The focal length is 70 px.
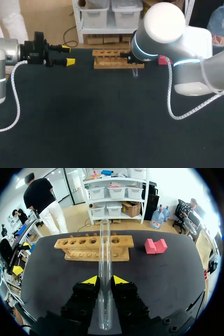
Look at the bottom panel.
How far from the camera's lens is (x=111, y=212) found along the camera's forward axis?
135.9 cm

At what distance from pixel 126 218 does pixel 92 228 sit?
788 mm

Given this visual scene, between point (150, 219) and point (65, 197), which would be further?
point (65, 197)

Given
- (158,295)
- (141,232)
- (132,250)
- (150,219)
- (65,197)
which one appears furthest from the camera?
(65,197)

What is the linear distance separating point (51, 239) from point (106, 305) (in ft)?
1.480

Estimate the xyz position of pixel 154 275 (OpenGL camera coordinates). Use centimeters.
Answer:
(15.5, -8.7, -19.9)

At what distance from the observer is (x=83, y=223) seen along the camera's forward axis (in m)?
1.733

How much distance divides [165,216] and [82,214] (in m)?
2.437

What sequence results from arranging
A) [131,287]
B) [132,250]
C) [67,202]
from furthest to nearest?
[67,202] → [132,250] → [131,287]

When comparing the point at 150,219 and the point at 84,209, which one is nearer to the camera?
the point at 150,219

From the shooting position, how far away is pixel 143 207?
1214mm

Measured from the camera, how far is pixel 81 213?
6.885 feet

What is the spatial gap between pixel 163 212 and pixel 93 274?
2.131 metres

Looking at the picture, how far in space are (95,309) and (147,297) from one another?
156 millimetres

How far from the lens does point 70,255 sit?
0.836 ft

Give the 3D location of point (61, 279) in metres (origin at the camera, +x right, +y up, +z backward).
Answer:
(-0.167, -0.109, -0.218)

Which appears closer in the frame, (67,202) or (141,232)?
(141,232)

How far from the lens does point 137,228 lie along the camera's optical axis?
4.738 ft

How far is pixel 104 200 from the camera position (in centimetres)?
113.6

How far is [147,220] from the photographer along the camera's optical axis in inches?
61.85

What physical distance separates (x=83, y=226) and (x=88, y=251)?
158.7cm

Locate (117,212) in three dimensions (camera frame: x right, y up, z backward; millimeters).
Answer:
(202, 741, -1364)

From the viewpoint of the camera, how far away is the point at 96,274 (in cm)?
22.5
